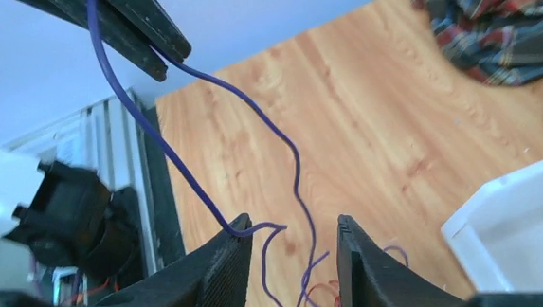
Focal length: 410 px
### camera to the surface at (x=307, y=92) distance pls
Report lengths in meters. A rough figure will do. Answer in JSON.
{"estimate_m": 0.58}

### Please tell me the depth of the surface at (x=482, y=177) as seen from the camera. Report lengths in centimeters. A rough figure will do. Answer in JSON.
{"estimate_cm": 42}

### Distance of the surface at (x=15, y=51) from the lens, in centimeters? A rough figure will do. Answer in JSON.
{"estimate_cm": 62}

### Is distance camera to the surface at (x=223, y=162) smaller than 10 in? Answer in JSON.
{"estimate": false}

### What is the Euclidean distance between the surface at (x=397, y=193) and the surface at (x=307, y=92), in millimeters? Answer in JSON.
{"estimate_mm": 211}

